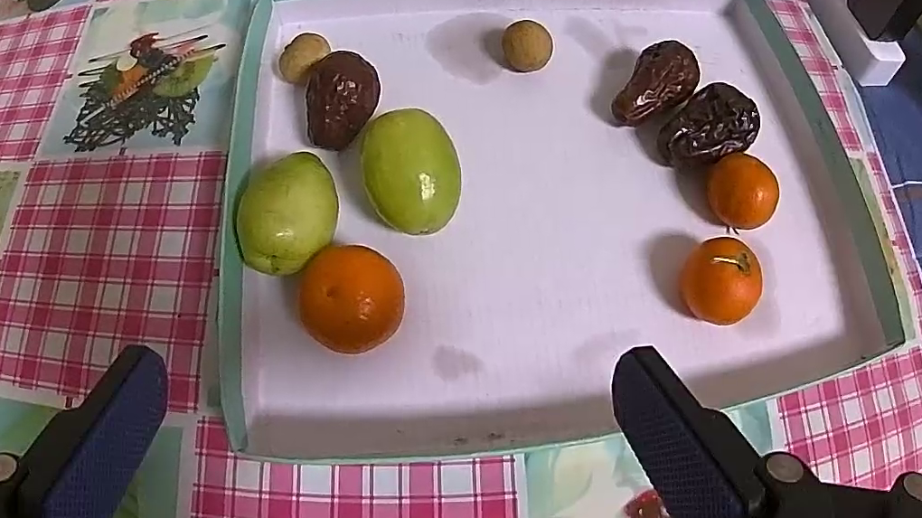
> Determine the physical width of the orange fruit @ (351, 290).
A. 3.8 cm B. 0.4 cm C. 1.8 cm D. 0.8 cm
A
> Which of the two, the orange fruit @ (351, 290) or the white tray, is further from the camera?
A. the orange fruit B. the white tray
B
